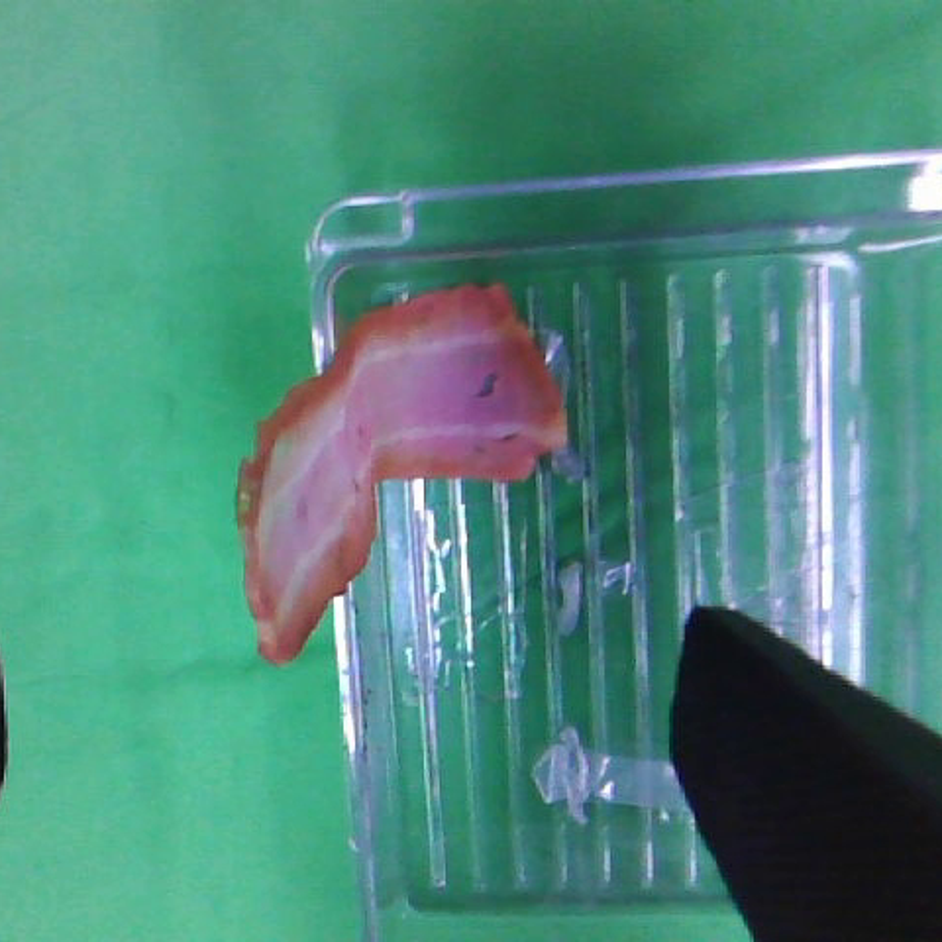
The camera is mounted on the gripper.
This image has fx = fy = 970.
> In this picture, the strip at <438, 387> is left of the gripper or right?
Going by the photo, right.
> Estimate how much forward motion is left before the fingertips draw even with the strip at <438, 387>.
About 0.126 meters along the axis.
